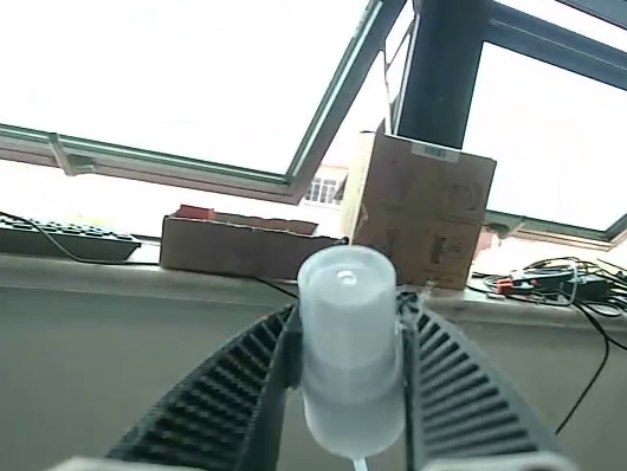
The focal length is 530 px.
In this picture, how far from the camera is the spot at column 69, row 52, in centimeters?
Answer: 70 cm
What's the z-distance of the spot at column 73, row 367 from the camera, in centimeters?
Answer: 53 cm
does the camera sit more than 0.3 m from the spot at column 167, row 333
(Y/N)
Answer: Y
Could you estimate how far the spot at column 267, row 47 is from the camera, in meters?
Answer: 0.74 m
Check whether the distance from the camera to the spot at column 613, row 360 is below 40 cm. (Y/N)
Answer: N
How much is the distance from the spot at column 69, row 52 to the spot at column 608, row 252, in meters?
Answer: 1.07 m
